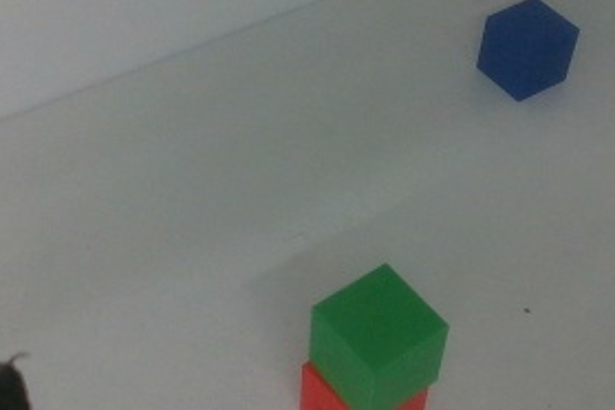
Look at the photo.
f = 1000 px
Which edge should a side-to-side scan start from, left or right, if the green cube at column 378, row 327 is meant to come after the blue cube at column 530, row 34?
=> right
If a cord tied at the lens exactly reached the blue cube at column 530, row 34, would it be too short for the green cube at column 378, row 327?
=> no
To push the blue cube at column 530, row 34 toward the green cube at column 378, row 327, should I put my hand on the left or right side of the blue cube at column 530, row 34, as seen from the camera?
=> right
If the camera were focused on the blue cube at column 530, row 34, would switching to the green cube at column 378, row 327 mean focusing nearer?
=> yes
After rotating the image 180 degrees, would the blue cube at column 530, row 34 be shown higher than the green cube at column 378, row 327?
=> no
